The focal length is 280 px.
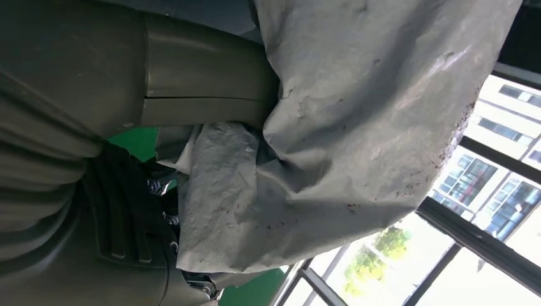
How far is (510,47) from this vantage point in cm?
26.2

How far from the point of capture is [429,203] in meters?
1.90

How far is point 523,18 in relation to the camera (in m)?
0.26

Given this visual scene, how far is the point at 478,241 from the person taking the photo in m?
1.69
